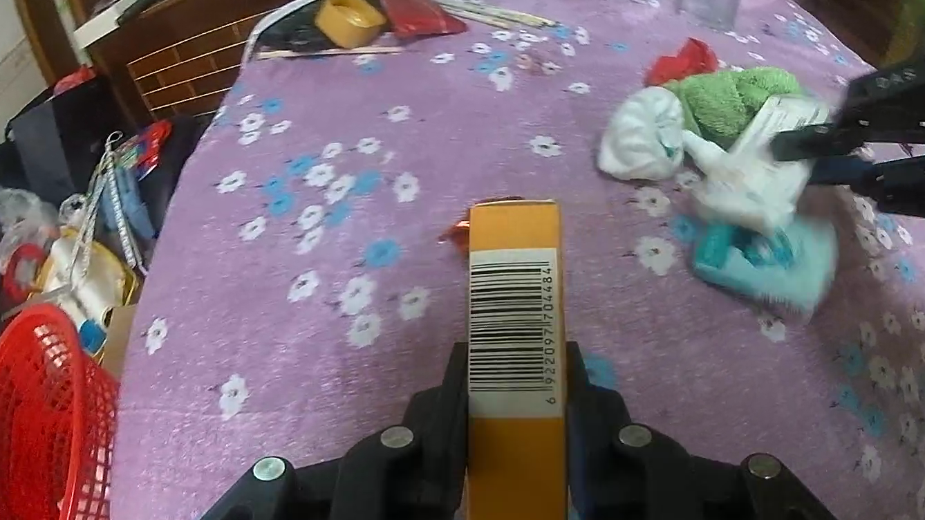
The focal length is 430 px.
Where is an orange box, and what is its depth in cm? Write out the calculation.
Position in the image: (516, 280)
Edges: (468, 398), (567, 398)
Apparent span = 567 - 468 = 99 px
Real span ≈ 2.3 cm
Depth = focal length × real span / apparent span = 430 × 2.3 / 99 = 10.0 cm
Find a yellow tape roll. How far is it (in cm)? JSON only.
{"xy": [350, 16], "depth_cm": 39.1}
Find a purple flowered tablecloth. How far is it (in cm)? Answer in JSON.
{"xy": [326, 309], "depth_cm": 21.7}
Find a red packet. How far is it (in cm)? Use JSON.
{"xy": [417, 11], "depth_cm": 42.4}
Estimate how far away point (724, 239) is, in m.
0.213
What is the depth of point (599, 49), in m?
0.404
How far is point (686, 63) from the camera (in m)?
0.333
